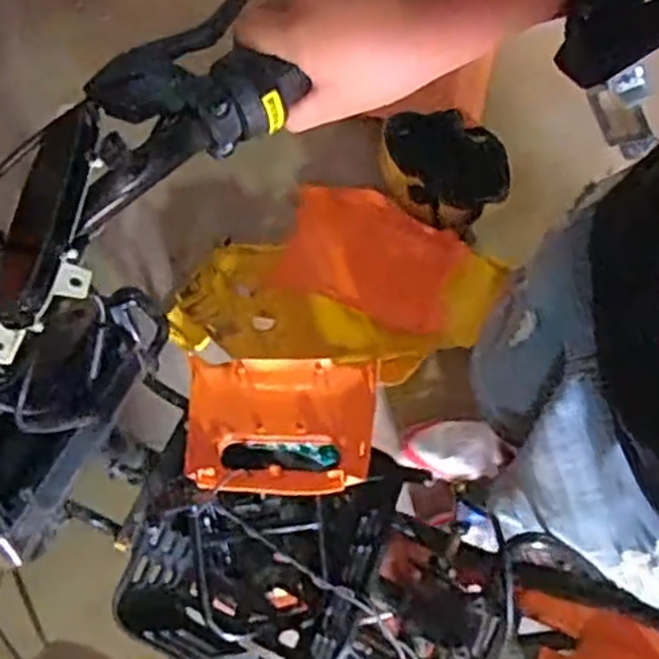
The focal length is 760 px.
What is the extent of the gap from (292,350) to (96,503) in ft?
1.341

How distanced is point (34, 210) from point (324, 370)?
58.8 cm

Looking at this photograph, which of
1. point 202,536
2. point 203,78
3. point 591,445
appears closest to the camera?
point 203,78

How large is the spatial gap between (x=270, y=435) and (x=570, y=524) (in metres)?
0.380

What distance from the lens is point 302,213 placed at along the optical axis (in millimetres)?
1364

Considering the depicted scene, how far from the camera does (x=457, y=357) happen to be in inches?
52.62

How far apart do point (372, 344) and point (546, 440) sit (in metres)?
0.608

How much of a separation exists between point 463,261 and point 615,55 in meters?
0.988

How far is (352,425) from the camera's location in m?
0.939

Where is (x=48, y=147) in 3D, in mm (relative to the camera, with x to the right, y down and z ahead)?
(-163, -106, 419)

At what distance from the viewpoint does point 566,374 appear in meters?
0.692

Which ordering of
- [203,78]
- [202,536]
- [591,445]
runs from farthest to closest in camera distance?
[202,536]
[591,445]
[203,78]

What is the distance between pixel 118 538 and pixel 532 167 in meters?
1.009

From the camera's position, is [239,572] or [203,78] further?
[239,572]

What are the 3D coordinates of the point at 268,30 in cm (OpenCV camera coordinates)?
(-3.6, -17.2, 41.7)

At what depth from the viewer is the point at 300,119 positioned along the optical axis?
1.468 feet

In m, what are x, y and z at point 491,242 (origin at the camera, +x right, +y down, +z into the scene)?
(0.313, -0.181, 1.534)

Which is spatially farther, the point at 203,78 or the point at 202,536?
the point at 202,536

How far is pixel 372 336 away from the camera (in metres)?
1.342

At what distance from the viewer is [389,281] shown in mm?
1414

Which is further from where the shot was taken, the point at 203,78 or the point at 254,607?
the point at 254,607

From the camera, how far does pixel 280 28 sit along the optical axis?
1.368ft

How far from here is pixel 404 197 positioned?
139.7 cm
